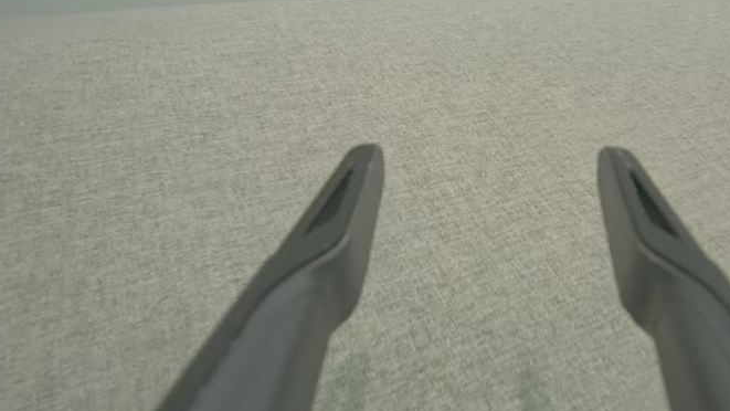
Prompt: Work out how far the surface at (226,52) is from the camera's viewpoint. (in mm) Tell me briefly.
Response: Measured from the camera, the surface at (226,52) is 258 mm away.

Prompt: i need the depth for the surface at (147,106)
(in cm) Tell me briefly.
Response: Along the camera's viewing axis, the surface at (147,106) is 21.9 cm out.

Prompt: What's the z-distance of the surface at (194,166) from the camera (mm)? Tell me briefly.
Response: The camera is separated from the surface at (194,166) by 195 mm.

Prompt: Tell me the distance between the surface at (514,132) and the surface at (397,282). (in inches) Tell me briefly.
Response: Going straight from the surface at (514,132) to the surface at (397,282) covers 3.6 in.

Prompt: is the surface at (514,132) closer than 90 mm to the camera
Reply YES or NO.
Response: NO

